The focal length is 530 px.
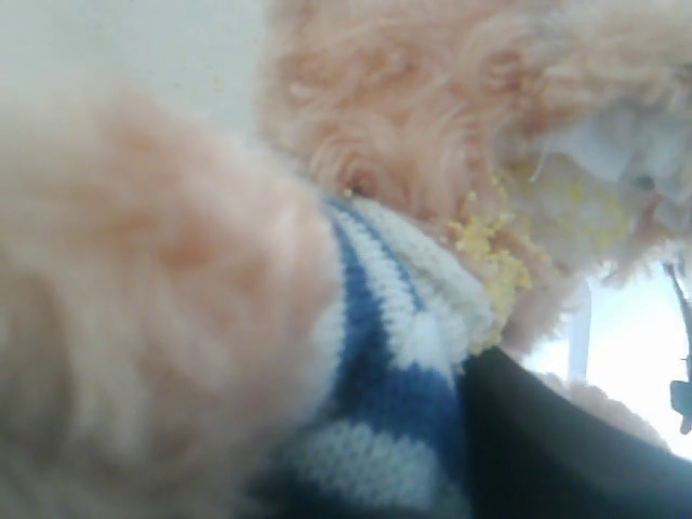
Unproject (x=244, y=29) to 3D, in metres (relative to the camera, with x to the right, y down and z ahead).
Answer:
(-0.053, -0.110, 0.285)

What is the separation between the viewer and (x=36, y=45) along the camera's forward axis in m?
0.20

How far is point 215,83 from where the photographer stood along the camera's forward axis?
0.27 meters

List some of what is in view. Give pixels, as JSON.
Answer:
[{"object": "striped shirt", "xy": [389, 358]}]

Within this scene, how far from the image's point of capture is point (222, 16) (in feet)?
0.90

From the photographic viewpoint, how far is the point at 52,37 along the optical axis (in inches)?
8.23

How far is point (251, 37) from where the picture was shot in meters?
0.29

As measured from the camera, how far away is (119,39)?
23.1 centimetres

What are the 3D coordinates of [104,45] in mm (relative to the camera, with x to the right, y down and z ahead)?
(-100, -79, 225)

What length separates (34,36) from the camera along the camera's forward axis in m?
0.20

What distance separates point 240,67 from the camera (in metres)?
0.28
